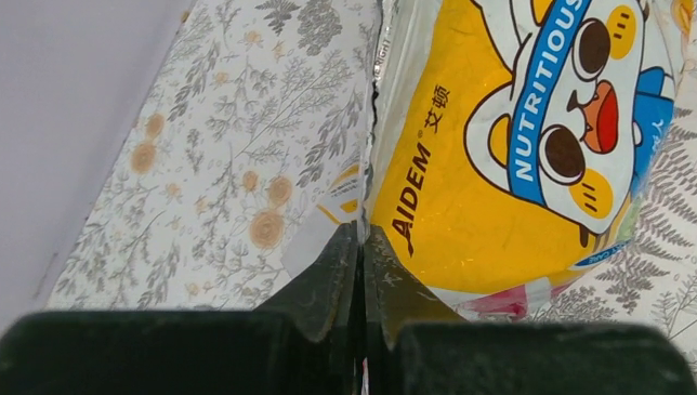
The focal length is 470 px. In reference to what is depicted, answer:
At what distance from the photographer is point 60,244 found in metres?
0.591

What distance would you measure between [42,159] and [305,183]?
0.310 m

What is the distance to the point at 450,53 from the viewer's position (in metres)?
0.164

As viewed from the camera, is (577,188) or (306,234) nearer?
(577,188)

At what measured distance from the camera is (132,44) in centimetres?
55.8

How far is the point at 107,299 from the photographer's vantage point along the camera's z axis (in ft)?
1.805

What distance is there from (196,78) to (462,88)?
450 mm

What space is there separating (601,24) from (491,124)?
0.242ft

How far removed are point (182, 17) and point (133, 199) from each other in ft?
0.766

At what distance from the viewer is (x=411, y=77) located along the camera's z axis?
15.5 centimetres

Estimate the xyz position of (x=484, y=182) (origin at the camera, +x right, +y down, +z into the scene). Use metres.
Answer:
(0.051, -0.006, 0.173)

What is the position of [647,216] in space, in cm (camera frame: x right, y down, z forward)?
(22.0, 1.4, 33.2)

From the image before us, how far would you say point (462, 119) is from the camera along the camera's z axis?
0.552ft

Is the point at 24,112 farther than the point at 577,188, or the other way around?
the point at 24,112

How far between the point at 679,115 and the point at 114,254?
1.910ft

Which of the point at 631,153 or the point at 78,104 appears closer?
the point at 631,153

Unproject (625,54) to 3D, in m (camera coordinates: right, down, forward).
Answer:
(0.125, -0.064, 0.201)

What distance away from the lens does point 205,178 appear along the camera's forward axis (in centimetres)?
51.7

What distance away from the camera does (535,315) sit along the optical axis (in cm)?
35.3

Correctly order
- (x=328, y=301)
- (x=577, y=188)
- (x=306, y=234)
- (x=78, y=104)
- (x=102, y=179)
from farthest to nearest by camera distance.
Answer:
(x=102, y=179) → (x=78, y=104) → (x=306, y=234) → (x=577, y=188) → (x=328, y=301)

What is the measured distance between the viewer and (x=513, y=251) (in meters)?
0.176

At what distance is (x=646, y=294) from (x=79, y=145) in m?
0.595

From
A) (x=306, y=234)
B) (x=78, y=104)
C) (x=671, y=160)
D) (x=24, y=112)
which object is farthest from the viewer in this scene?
(x=78, y=104)
